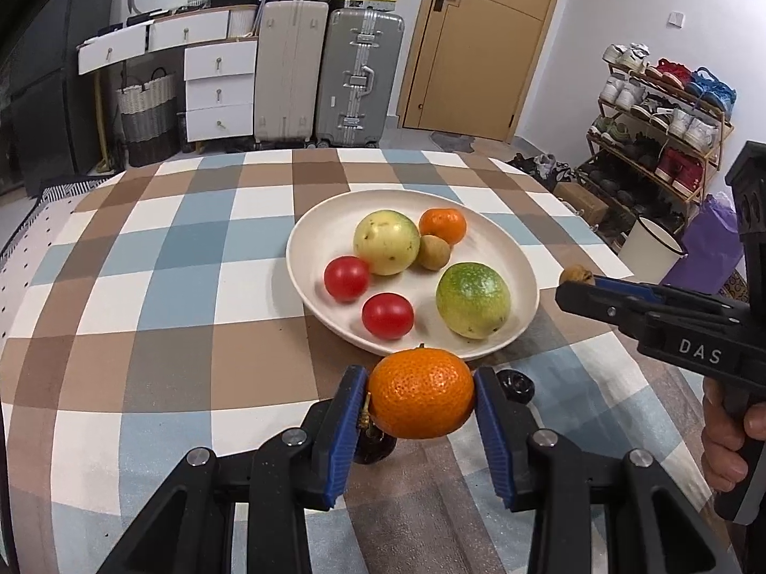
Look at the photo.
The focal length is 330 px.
**Is the 20 millimeters finger gap too small to fit the orange at [421, 389]?**
yes

**The fruit plate at [322, 234] doesn't move. Which way, right or left, does the dark cherry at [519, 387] need to travel in the image to reach it?**
left

**As seen in the frame, should the fruit plate at [322, 234] be carried up or down to reach the dark cherry?**
down

**Toward the fruit plate at [322, 234], how far does the orange at [421, 389] need to go in each camera direction: left/right, up/down, forward/back?**
82 millimeters left, 78 millimeters up and 164 millimeters forward

**Which way does the dark cherry need to move relative to the camera to reach the fruit plate at [322, 234], farther or closer?**
farther

